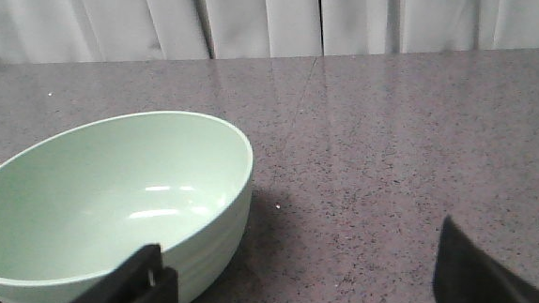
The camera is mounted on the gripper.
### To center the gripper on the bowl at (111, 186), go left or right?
left

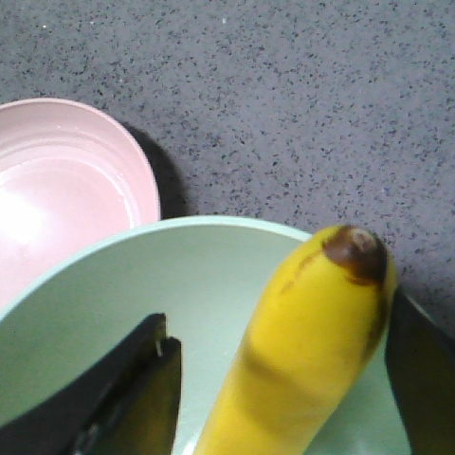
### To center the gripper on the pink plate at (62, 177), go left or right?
left

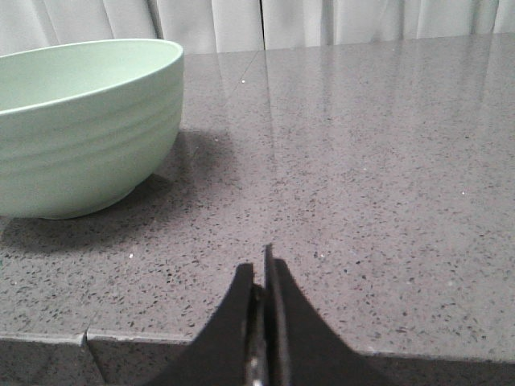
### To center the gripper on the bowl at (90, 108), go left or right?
left

